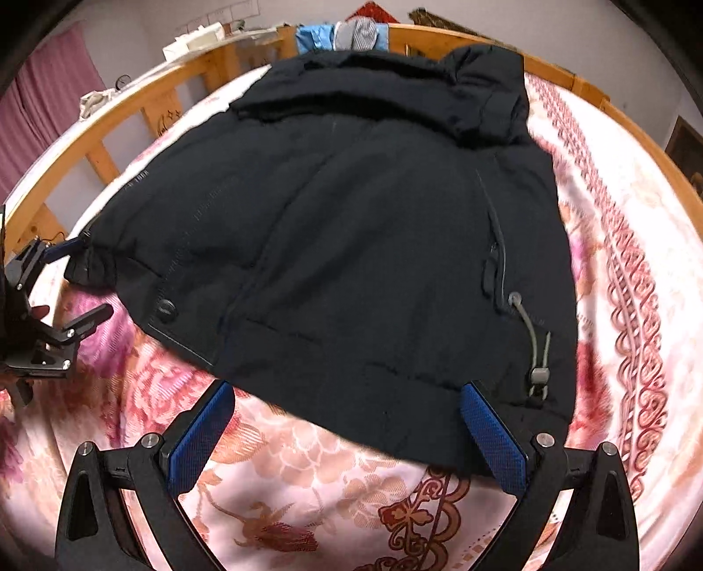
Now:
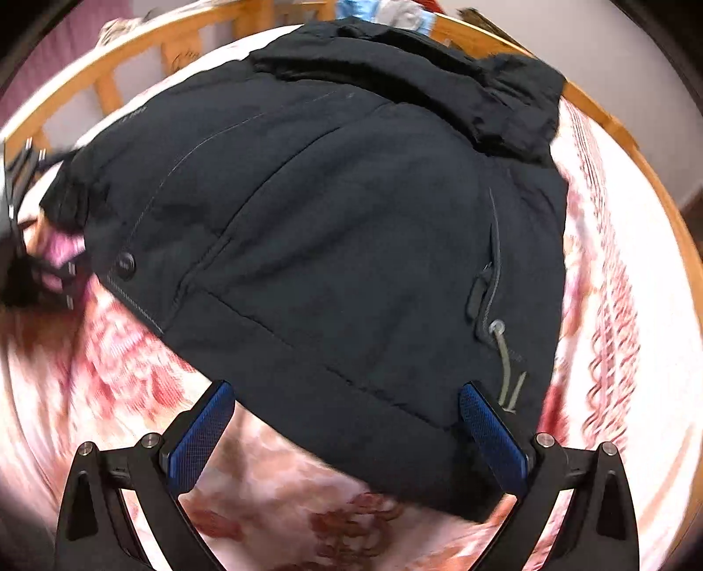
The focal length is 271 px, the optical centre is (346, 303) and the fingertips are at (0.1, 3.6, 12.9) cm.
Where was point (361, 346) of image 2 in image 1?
[395, 342]
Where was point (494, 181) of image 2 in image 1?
[482, 171]
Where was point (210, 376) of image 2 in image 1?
[264, 396]
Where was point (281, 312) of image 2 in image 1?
[320, 324]
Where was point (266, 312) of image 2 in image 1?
[306, 327]
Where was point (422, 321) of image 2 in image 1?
[445, 306]
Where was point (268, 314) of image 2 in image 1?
[309, 328]
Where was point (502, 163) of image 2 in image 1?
[486, 153]
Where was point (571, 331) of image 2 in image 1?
[587, 290]
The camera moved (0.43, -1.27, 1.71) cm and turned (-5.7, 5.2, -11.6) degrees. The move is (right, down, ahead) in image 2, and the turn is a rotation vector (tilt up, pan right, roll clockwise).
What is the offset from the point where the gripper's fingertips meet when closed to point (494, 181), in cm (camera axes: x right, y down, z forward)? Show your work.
Same point in image 1: (482, 171)
Lens distortion: too large to triangulate
Depth ~ 20.1 cm
Right of the camera ~ 13.4 cm
Down from the camera ~ -11.1 cm
From the fingertips = (right, down, depth) - fingertips = (13.4, -11.1, 20.1) - (0.1, 3.6, 12.9) = (13.3, -14.7, 7.2) cm
Would closing now pinch that exact spot? no
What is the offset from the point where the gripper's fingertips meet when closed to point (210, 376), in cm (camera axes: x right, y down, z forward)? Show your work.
Same point in image 1: (264, 396)
Lens distortion: too large to triangulate
Depth ~ 12.1 cm
Right of the camera ~ -6.9 cm
Down from the camera ~ 3.7 cm
From the fingertips = (right, down, depth) - fingertips = (-6.9, 3.7, 12.1) - (0.1, 3.6, 12.9) = (-7.0, 0.1, -0.8) cm
Would closing now pinch that exact spot? no
